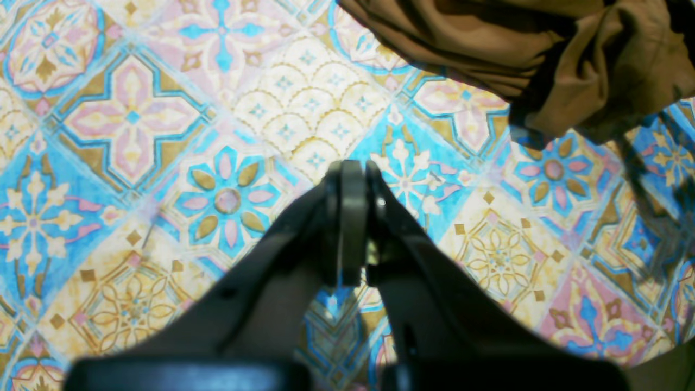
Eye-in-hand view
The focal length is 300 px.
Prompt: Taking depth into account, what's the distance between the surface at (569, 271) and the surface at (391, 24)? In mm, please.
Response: 234 mm

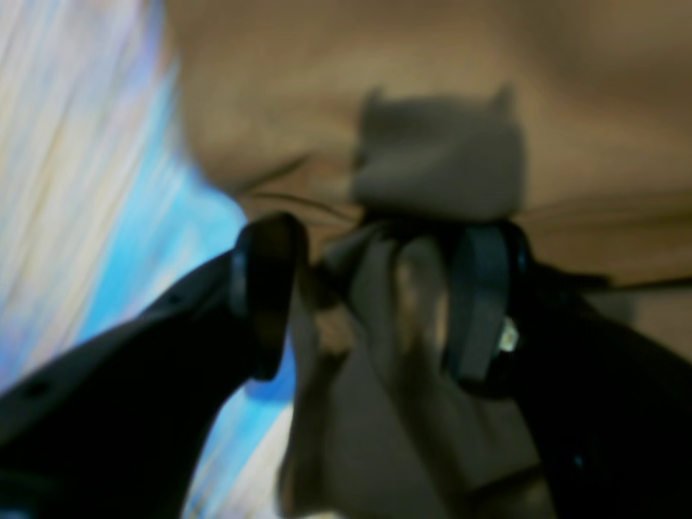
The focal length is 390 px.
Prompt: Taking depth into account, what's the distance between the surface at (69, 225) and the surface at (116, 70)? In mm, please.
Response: 61 mm

